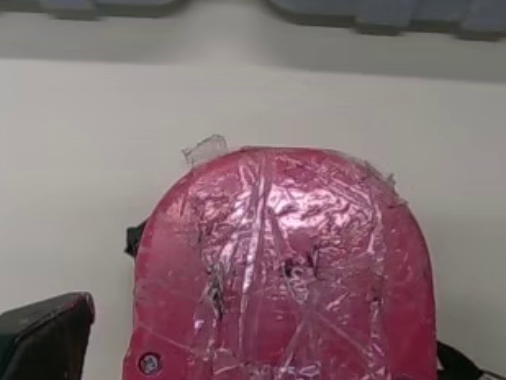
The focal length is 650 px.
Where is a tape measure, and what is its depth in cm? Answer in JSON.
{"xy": [282, 290], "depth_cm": 12.1}
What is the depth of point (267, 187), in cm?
12.9
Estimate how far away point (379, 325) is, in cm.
12.0
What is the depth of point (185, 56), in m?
0.154
